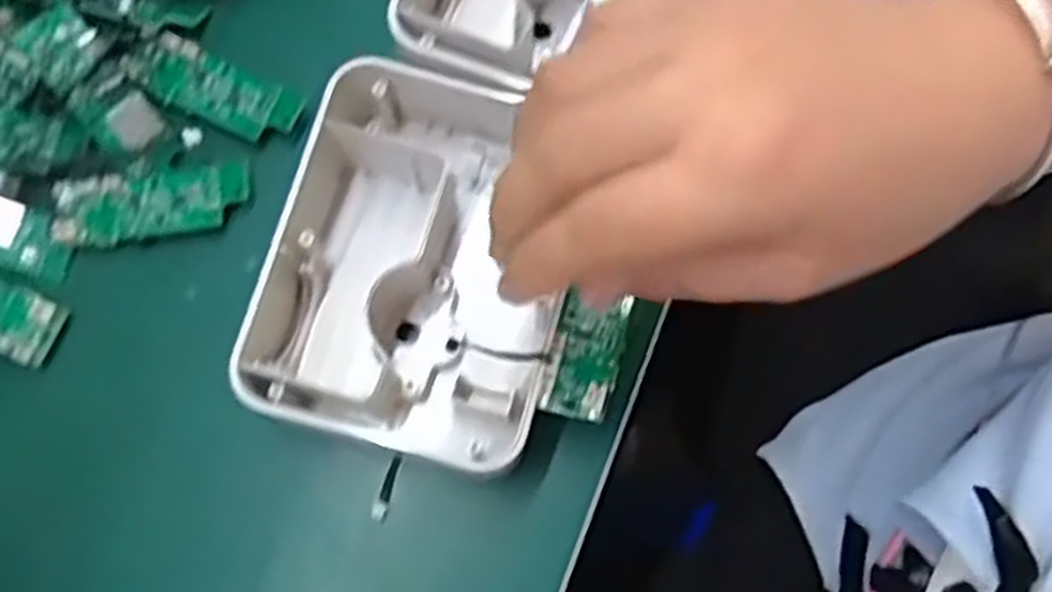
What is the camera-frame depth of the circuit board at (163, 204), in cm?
34.3
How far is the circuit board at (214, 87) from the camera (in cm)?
35.2
